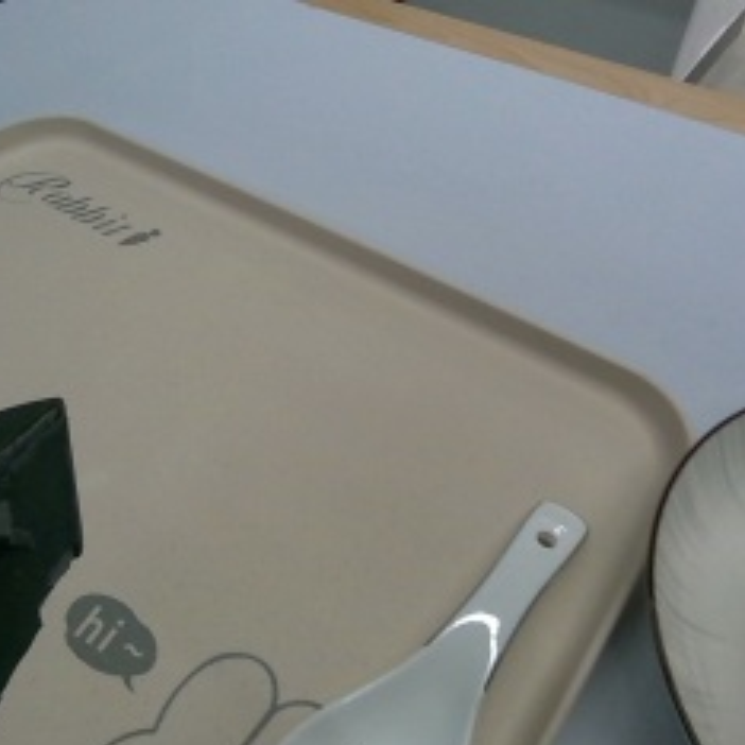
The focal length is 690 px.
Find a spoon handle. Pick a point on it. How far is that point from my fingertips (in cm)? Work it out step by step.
Where the fingertips would meet: pixel (407, 421), depth ≈ 11.2 cm
Spoon handle: pixel (549, 539), depth ≈ 22.2 cm
Forward = object depth − fingertip depth = 22.2 − 11.2 = 11.0 cm
Right of the fingertips ≈ 5.4 cm
Down from the fingertips ≈ 4.4 cm
Total distance = √(forward² + right² + down²) = √(11.0² + 5.4² + 4.4²) = 13.0 cm
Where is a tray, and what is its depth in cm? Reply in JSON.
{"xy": [332, 421], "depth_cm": 25.3}
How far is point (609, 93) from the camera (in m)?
0.470
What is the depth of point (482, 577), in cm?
21.2
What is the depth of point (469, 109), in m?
0.421
